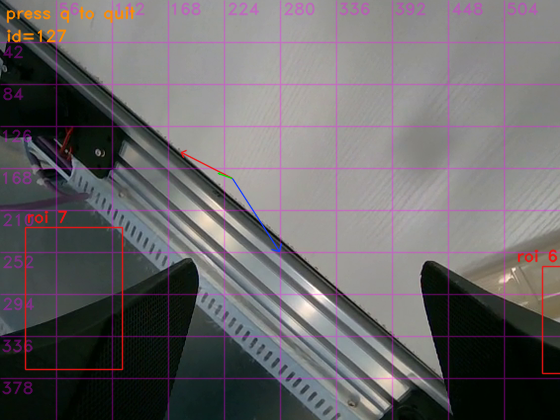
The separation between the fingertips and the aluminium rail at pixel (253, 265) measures 26.7cm.
